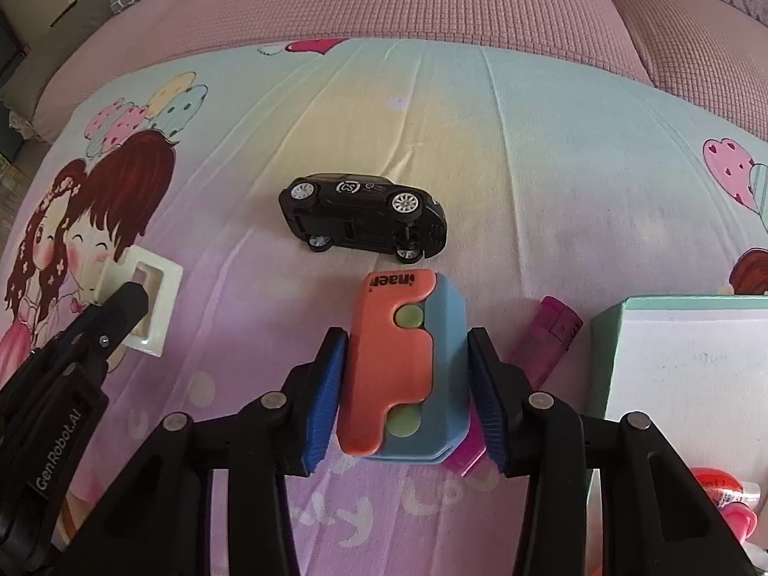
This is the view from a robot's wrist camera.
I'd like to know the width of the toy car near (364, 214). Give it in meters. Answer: 0.033 m
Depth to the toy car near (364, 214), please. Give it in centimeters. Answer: 13.2 cm
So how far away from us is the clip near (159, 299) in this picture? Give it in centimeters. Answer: 13.4 cm
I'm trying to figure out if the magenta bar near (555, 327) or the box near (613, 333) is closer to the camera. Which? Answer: the box
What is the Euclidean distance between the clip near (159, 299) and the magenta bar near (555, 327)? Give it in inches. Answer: 7.1 in
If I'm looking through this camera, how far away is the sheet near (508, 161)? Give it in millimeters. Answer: 163 mm
